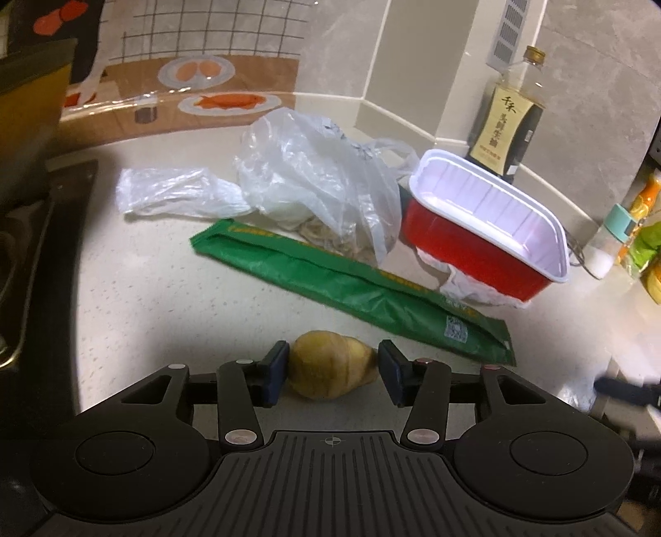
Depth of pixel x=360, y=105 minus depth of the food scrap at x=333, y=369? Tell me briefly. Answer: 15 inches.
I'd like the distance from the camera to pixel x=340, y=210. Tell me briefly. Answer: About 9 inches.
Quick one: pixel x=208, y=85 nearer the lens than pixel x=459, y=312? Answer: No
Tell me the distance from the viewpoint to pixel x=513, y=271. Answer in a sentence. Answer: The camera is 9 inches from pixel x=513, y=271.
What is the direct line distance between the food scrap at x=333, y=369 and pixel x=208, y=85? Tell me briefly. Answer: approx 18 inches
Find the distance between pixel x=331, y=17 and the camera. Answer in a sentence. Answer: I'd estimate 15 inches.
From the camera, how far is pixel x=342, y=228? Answer in a sentence. Answer: It's about 9 inches away.
